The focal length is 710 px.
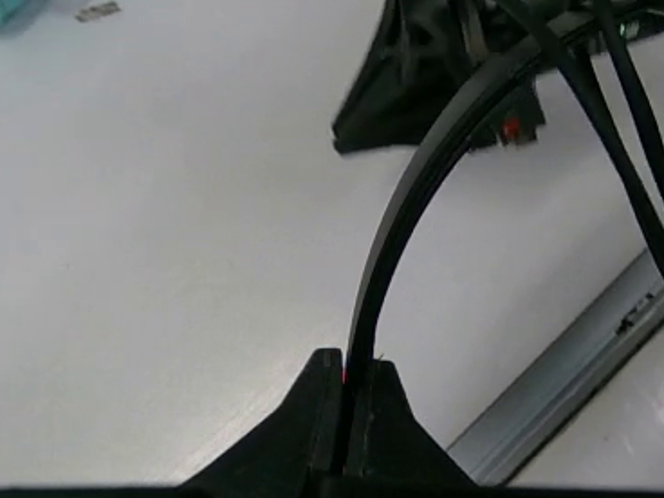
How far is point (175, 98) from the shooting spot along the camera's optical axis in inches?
19.80

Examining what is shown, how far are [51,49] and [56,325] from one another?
19.4 centimetres

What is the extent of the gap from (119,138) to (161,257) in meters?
0.09

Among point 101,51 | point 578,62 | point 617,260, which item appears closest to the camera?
point 578,62

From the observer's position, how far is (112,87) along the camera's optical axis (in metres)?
0.51

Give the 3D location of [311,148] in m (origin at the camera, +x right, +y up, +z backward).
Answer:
(-0.013, 0.067, -0.487)

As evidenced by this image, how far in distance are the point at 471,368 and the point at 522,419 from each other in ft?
0.15

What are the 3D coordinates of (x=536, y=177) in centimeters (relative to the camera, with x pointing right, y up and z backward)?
(13.7, 4.8, -47.0)

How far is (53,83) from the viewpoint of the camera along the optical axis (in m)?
0.51

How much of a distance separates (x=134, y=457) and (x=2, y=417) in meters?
0.09

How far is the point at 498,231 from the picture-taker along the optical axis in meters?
0.47

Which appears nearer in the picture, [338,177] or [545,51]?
[545,51]

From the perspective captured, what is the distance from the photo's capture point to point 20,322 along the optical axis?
1.585 ft

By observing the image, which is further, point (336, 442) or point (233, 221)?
point (233, 221)

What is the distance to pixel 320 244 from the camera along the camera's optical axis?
0.47 m

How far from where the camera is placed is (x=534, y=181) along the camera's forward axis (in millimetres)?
470

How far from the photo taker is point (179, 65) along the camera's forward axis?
1.663 ft
